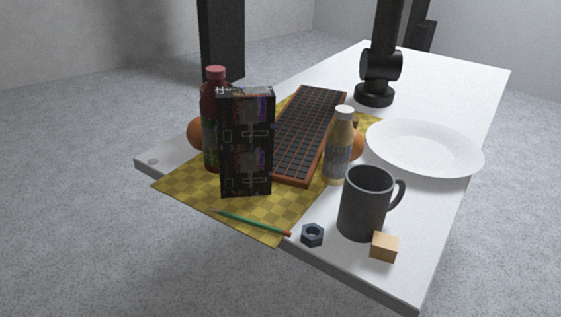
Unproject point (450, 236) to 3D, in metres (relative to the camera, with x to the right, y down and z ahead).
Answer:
(0.672, 0.309, 1.399)

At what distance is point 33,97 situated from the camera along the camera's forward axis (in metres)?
2.233

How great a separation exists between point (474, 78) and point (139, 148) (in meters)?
1.509

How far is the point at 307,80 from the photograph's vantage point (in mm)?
1047

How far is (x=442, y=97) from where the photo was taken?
995mm

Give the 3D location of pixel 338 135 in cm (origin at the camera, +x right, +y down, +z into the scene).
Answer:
(9.3, -3.7, 57.2)

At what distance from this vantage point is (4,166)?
1.630 meters

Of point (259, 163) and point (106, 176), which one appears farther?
point (106, 176)

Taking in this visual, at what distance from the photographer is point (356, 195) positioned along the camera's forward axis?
1.571 feet

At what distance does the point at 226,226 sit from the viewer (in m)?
1.381

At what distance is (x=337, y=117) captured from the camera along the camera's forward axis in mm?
564

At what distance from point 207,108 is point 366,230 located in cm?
30.9

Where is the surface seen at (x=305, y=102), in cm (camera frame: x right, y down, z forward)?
(6.1, -13.8, 87.3)

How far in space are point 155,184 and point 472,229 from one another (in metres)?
1.321

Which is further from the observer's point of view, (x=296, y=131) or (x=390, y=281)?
(x=296, y=131)

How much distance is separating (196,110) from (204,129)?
1.668 meters

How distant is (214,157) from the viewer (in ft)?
2.029

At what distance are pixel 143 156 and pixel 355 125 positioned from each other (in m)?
0.449

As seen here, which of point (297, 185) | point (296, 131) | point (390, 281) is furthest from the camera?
point (296, 131)

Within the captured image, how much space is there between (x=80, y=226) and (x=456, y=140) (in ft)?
4.301

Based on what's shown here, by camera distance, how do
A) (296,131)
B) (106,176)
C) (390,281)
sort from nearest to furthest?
(390,281)
(296,131)
(106,176)

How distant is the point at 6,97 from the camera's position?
2214mm
